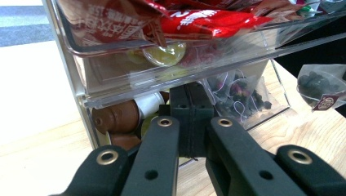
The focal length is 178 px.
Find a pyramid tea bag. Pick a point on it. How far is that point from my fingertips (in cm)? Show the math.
Where the fingertips would meet: at (188, 101), depth ≈ 11.2 cm
Pyramid tea bag: at (317, 83), depth ≈ 17.9 cm
Ahead = object depth - fingertip depth = 17.9 - 11.2 = 6.7 cm
Right of the fingertips ≈ 13.7 cm
Down from the fingertips ≈ -1.7 cm
Distance = sqrt(ahead^2 + right^2 + down^2) = sqrt(6.7^2 + 13.7^2 + (-1.7)^2) = 15.3 cm
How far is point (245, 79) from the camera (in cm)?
27.5
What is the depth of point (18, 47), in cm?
32.2
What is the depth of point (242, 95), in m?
0.267
